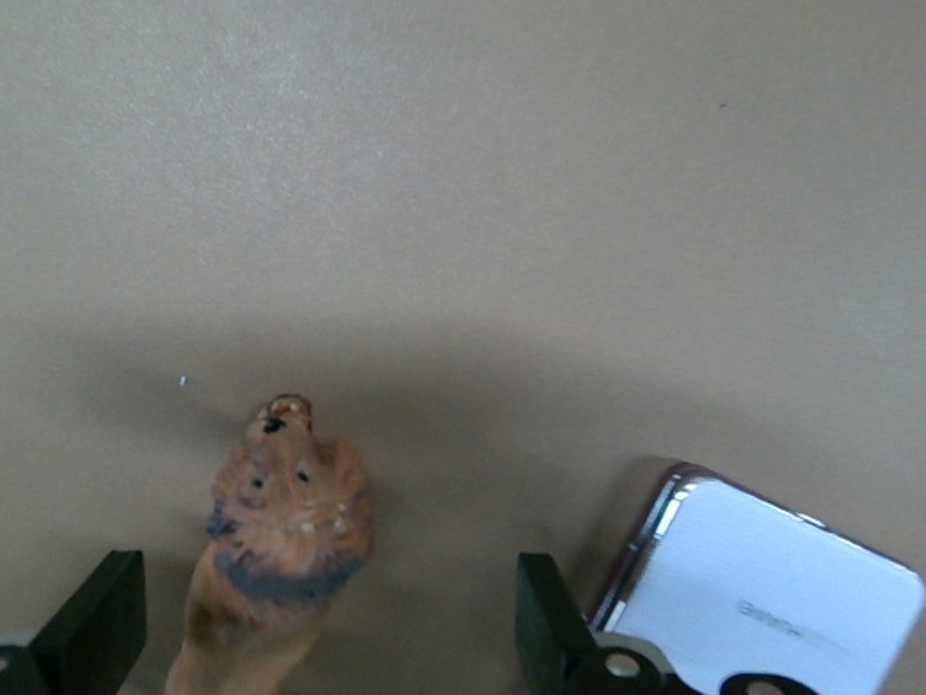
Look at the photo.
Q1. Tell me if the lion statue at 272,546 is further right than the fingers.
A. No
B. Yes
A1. A. No

